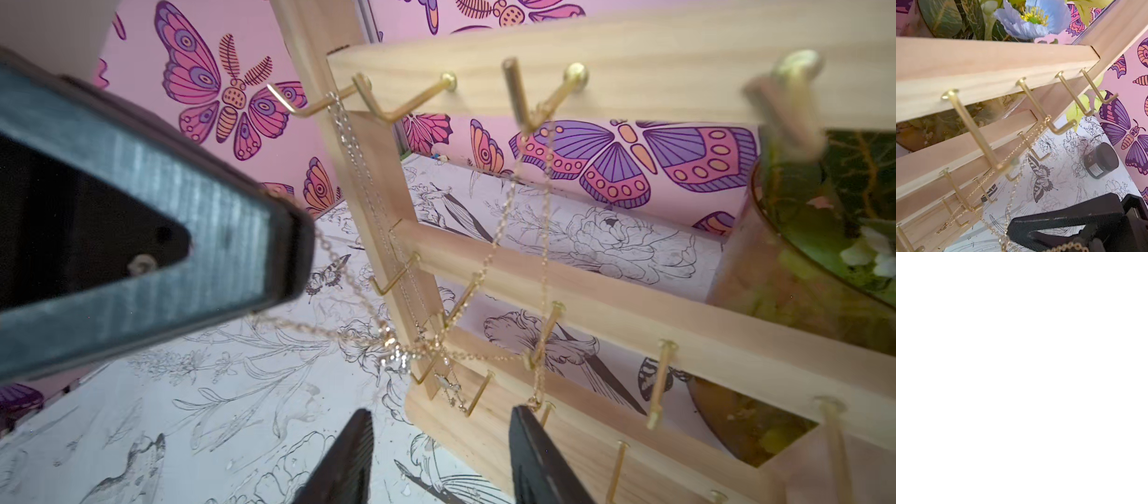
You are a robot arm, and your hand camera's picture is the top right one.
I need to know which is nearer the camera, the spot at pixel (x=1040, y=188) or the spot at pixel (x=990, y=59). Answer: the spot at pixel (x=990, y=59)
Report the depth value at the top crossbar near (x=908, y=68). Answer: I'd estimate 7.9 cm.
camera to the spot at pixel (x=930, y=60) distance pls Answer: Approximately 8.5 cm.
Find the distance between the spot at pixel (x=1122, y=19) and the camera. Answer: About 17.5 cm.
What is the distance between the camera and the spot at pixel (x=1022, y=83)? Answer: I'd estimate 12.3 cm.
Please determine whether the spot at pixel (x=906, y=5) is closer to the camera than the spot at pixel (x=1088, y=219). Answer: No.
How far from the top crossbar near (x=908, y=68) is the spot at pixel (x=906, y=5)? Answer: That's roughly 41.6 cm.
